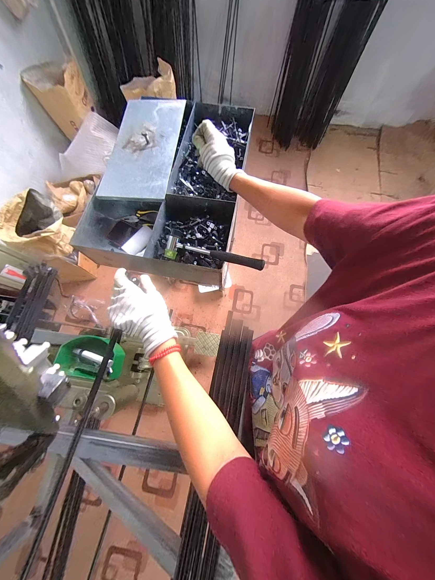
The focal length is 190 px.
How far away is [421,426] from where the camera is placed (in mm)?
120

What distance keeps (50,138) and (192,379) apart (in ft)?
6.629

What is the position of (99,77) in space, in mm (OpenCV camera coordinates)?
(-988, -1773, 1562)

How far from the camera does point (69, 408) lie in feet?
1.162

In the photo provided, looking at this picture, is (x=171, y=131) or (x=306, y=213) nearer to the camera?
(x=306, y=213)

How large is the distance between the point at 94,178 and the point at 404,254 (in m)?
1.872

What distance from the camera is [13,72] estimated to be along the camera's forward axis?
117.9 centimetres

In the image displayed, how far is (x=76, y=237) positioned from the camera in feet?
1.622

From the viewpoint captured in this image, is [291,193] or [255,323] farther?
[255,323]

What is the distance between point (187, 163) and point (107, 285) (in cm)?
115.7

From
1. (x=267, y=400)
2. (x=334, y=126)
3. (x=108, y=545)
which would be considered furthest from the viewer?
(x=334, y=126)

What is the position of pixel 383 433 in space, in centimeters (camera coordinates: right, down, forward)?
(11.4, 9.8, 13.2)

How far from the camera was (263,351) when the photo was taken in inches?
13.56

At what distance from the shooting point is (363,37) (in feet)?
4.095

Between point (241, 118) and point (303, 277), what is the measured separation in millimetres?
1067

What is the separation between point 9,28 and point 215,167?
1887mm

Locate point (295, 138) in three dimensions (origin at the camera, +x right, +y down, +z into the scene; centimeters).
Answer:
(79.2, -154.4, 193.8)

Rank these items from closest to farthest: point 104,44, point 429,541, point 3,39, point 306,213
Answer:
1. point 429,541
2. point 306,213
3. point 3,39
4. point 104,44

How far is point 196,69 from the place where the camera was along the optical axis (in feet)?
5.686

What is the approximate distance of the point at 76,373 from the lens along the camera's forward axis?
0.459m

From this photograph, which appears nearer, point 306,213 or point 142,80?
point 306,213

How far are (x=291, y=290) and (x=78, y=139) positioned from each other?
186.0cm

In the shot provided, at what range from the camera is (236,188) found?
40.7 cm
